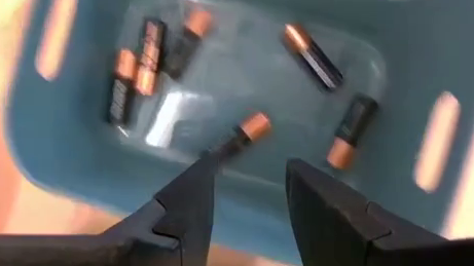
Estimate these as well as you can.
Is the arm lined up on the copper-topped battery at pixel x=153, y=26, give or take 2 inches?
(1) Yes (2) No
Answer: (2) No
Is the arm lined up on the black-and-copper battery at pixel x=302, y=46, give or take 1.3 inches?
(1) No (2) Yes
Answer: (1) No
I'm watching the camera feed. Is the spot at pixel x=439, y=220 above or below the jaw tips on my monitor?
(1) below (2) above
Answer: (1) below
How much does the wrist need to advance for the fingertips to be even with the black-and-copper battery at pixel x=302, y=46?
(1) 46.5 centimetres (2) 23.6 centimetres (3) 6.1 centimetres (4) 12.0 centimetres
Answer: (4) 12.0 centimetres
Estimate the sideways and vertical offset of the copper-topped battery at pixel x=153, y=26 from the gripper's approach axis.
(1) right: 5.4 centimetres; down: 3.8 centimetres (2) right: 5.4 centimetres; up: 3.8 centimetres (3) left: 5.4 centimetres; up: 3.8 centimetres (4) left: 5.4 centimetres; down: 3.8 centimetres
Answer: (3) left: 5.4 centimetres; up: 3.8 centimetres
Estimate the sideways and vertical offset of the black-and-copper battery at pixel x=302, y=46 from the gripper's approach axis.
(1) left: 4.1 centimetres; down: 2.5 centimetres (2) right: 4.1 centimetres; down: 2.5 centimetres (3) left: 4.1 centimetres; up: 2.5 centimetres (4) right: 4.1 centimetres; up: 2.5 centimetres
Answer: (4) right: 4.1 centimetres; up: 2.5 centimetres
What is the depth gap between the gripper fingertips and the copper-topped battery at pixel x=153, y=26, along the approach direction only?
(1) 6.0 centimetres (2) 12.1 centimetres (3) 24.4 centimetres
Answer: (2) 12.1 centimetres
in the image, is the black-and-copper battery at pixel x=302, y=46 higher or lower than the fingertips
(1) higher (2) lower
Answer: (1) higher
